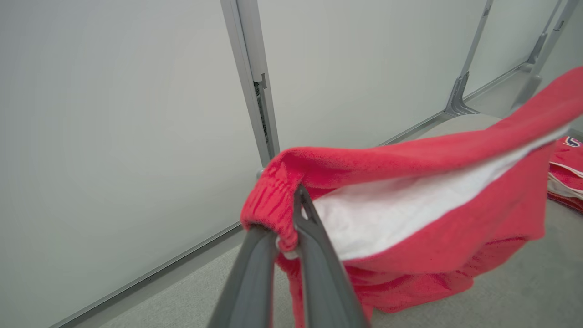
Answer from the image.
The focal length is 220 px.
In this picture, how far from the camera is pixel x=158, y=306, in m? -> 0.30
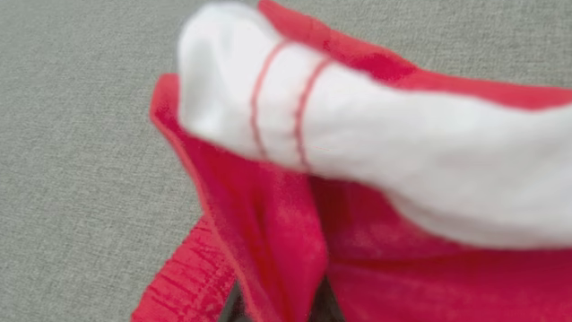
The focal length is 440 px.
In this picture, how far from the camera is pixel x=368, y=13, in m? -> 0.22
